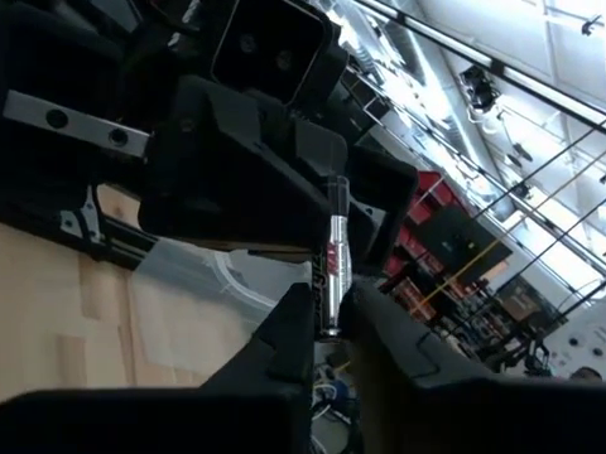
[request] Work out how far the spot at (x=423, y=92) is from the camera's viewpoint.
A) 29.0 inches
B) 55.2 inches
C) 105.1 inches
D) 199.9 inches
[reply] D)
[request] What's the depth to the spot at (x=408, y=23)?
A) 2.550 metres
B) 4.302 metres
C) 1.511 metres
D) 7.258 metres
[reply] B)
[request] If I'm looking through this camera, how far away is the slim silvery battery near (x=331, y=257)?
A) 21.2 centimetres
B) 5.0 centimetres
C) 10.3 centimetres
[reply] C)
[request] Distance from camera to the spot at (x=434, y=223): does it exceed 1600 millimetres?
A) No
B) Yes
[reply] B)
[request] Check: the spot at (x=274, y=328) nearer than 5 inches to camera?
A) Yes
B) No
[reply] A)
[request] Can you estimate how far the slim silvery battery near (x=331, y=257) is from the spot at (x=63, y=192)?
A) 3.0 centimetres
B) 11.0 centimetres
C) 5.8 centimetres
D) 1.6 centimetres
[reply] B)
